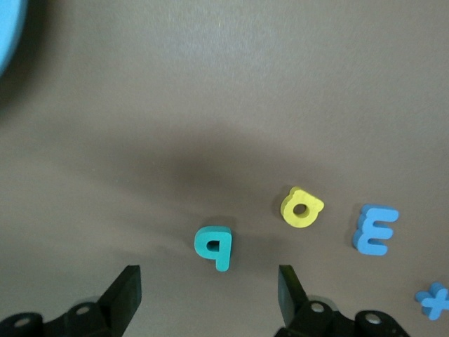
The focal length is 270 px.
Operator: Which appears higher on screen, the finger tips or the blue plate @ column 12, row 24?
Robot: the blue plate @ column 12, row 24
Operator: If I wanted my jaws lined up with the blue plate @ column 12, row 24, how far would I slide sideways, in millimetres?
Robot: 88 millimetres left
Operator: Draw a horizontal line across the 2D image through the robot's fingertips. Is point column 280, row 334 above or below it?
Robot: below
